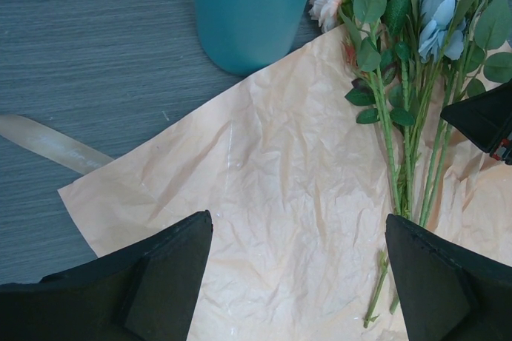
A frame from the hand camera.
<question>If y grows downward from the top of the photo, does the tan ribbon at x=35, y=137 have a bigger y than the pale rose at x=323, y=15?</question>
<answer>Yes.</answer>
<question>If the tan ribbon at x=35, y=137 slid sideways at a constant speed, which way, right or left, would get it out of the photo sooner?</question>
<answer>Left.</answer>
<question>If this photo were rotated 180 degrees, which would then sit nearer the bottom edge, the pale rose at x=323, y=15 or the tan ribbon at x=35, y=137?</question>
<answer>The pale rose.</answer>
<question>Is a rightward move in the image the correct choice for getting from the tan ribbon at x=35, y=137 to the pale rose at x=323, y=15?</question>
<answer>Yes.</answer>
